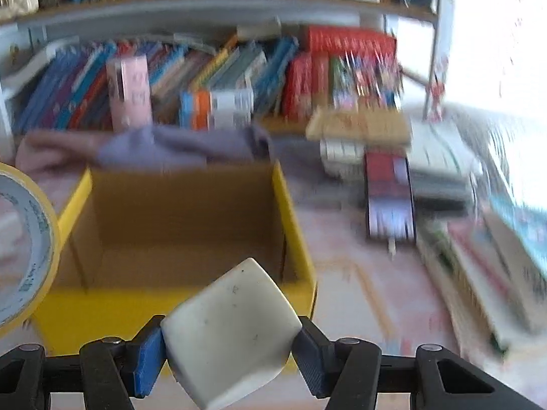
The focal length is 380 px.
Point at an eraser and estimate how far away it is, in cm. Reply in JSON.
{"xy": [228, 339], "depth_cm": 12.4}
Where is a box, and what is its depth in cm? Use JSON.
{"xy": [147, 239], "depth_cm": 50.1}
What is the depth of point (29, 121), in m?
0.770
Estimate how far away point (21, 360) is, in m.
0.078
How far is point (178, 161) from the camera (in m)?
0.671
